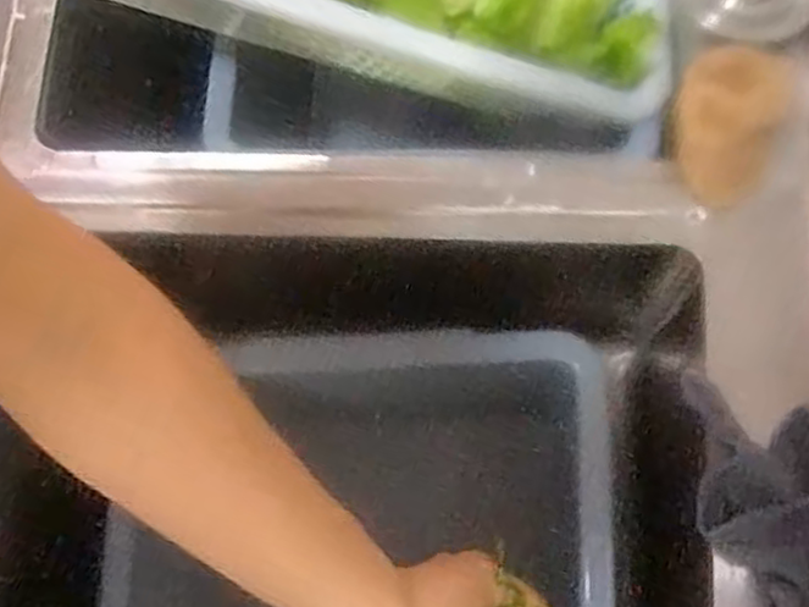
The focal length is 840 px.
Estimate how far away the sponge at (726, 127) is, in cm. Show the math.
Endpoints: (728, 44), (728, 208)
Actual size ≈ 9.3 cm
Size in pixels = 208 - 44 = 164 px
Distance = focal length · actual size / size in pixels = 840 · 9.3 / 164 = 47.6 cm
